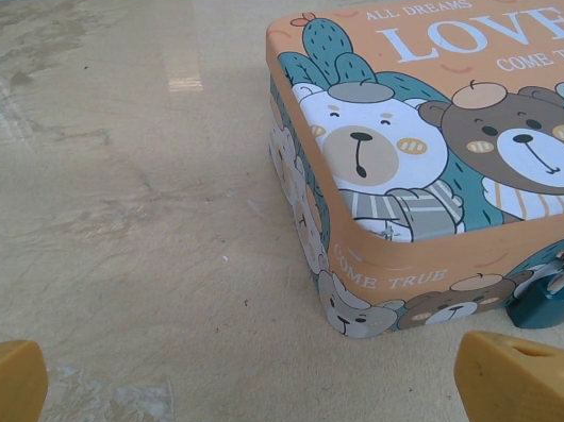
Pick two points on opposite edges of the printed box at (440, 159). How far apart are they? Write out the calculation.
True size: about 14.2 cm
Endpoints: (420, 0), (461, 316)
Size in the image = sqrt((461 - 420)^2 + (316 - 0)^2) = 319 px
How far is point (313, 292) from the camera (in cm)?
18.1
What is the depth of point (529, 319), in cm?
16.0
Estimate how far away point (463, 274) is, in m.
0.137
